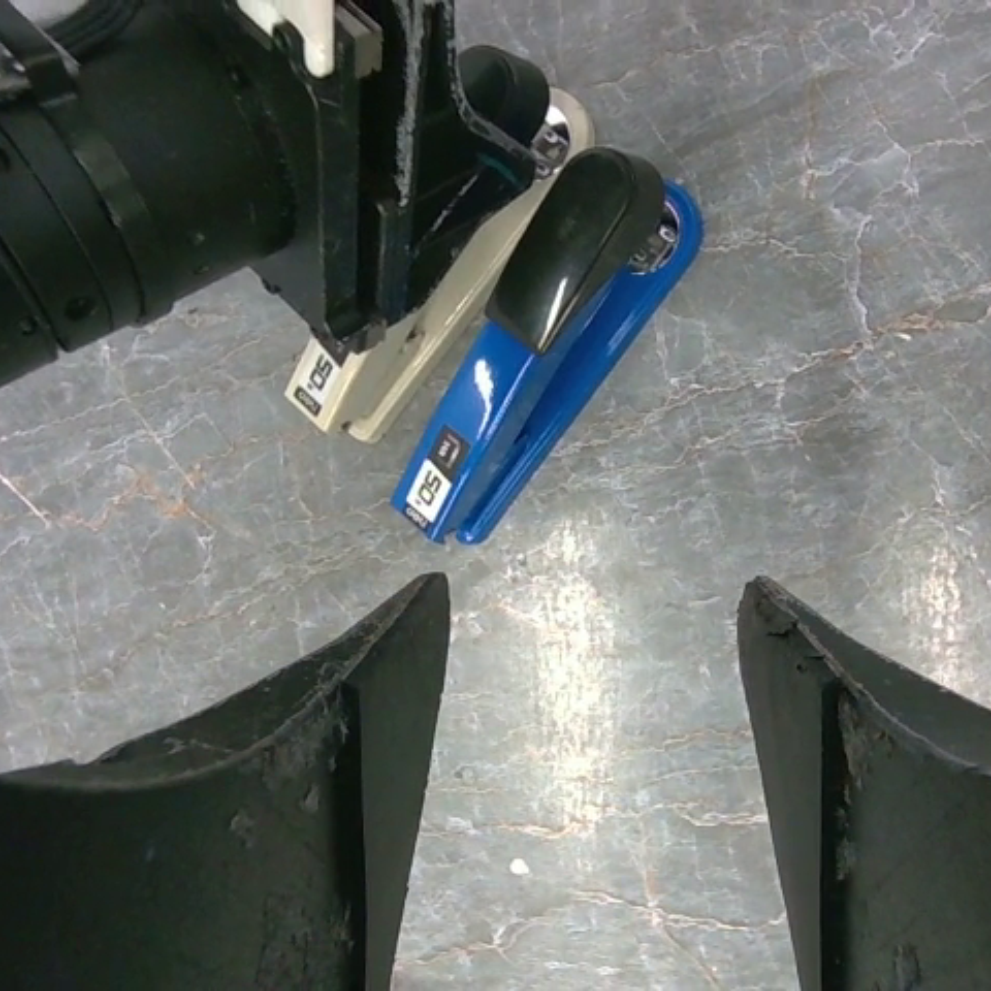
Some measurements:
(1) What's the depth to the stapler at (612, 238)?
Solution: around 23.8 cm
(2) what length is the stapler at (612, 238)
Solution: around 14.3 cm
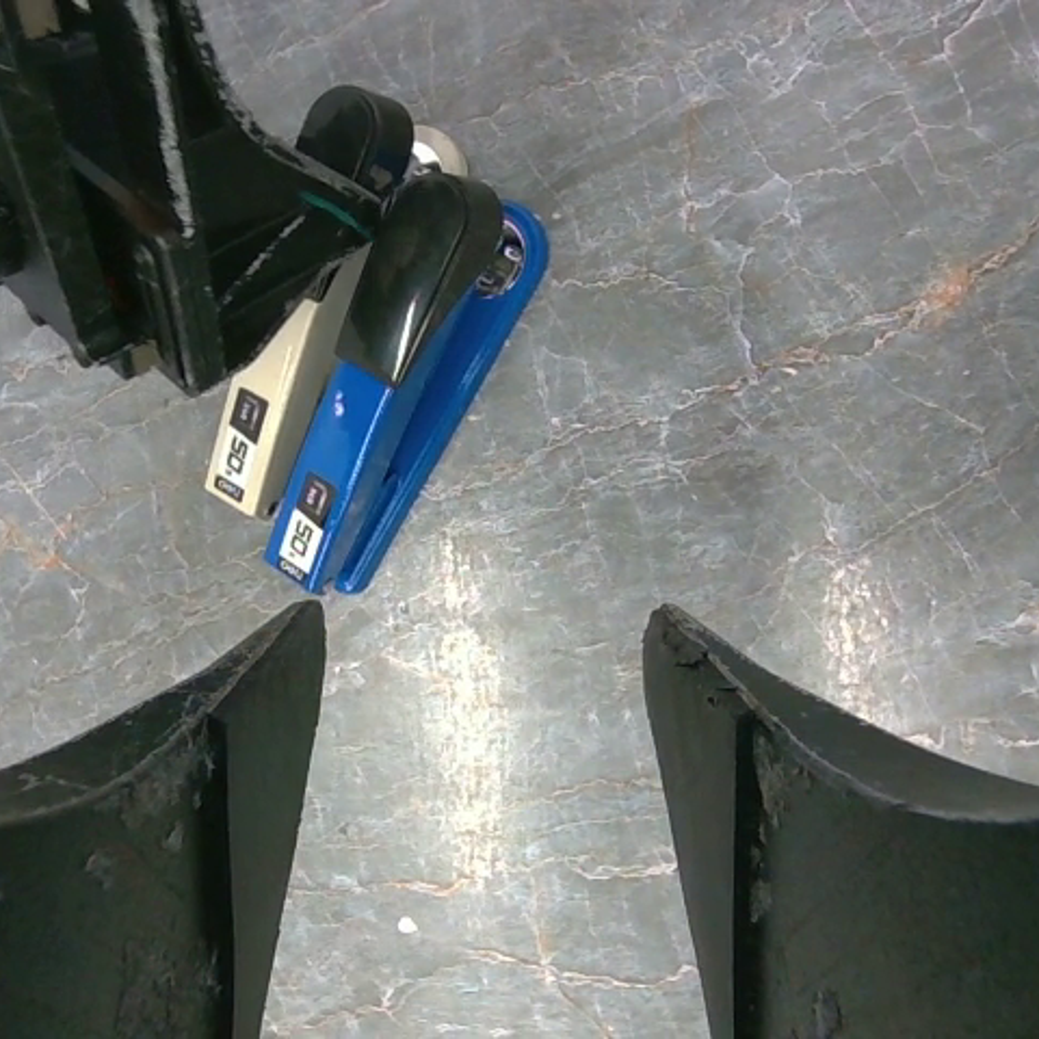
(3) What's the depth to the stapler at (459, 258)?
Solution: around 24.3 cm
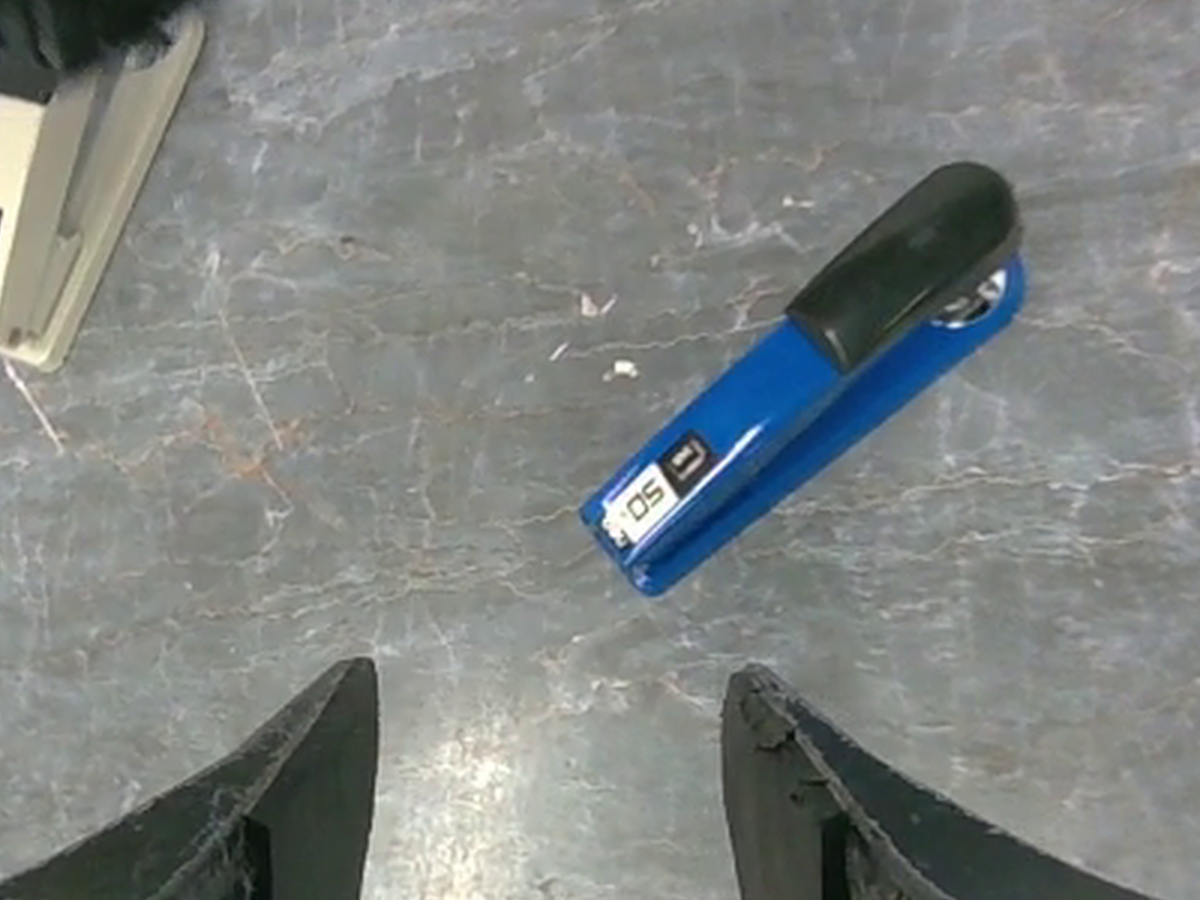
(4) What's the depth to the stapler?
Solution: around 30.4 cm
